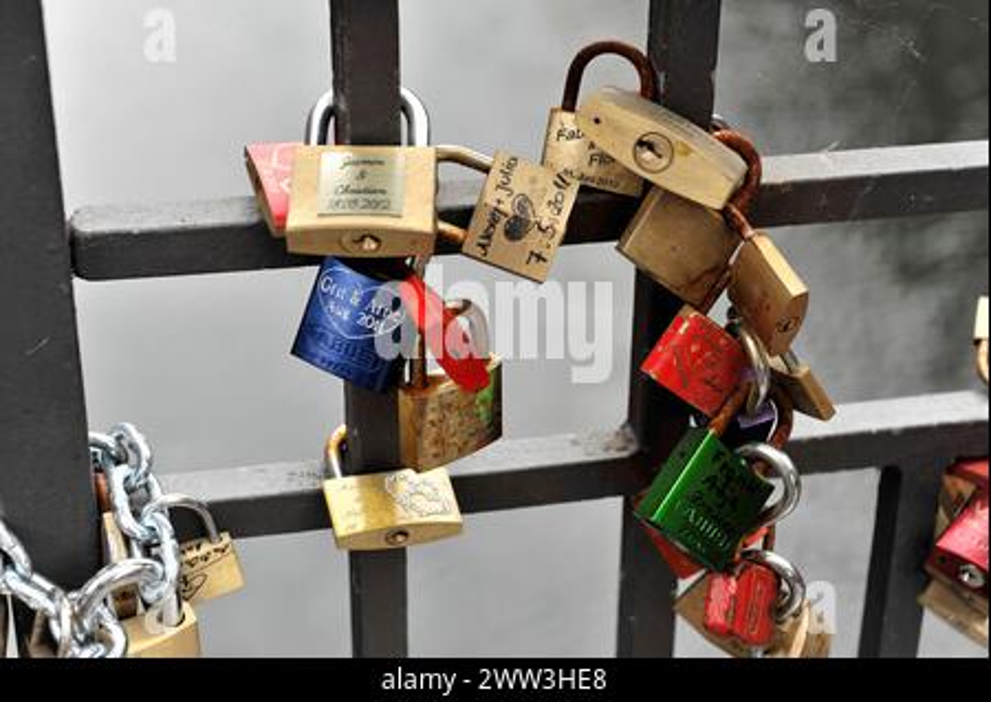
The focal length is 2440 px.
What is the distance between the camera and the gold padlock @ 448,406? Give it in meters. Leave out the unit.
0.823
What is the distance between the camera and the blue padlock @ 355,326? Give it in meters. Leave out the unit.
0.784
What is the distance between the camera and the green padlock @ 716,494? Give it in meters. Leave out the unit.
0.828
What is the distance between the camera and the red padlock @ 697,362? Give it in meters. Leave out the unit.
0.818
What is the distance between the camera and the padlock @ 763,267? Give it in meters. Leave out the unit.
0.800
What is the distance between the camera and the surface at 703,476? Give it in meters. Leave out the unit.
0.823
